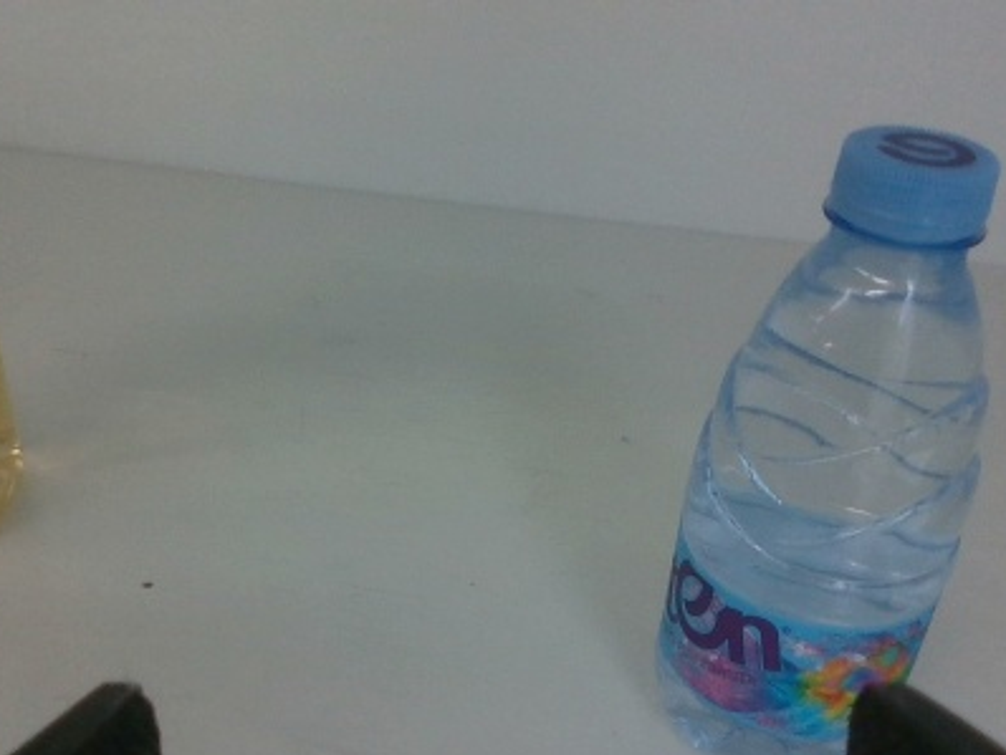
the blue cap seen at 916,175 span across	28 mm.
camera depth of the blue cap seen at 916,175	210 mm.
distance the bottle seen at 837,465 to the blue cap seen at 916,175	62 mm.
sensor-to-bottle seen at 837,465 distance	241 mm.
